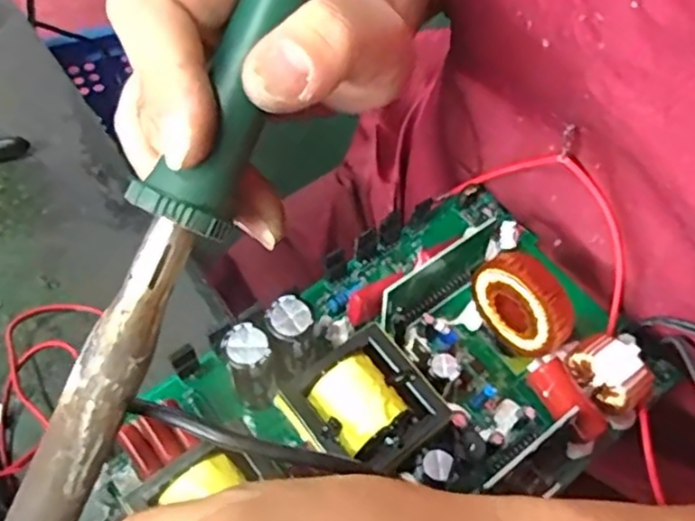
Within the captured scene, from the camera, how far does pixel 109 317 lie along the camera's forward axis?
0.20 m

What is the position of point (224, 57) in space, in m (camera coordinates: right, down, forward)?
(-0.036, -0.060, 0.201)

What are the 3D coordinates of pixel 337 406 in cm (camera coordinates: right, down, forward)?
(-0.3, 5.2, 23.7)

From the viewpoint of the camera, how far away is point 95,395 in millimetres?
199

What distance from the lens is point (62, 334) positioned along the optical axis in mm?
287

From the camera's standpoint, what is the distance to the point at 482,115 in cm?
31.9

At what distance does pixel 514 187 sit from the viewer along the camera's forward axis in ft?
1.02

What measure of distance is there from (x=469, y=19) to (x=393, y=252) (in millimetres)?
105

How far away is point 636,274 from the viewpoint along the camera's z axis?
272mm

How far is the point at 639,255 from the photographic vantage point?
0.27 metres

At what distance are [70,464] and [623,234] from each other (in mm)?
218

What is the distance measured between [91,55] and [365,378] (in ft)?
1.81

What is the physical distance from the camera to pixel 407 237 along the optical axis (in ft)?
1.03

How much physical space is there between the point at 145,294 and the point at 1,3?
0.915 feet

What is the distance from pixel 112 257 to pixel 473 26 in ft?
0.61

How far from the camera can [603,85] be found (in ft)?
0.70

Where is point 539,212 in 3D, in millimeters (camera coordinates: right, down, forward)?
(88, -22, 306)
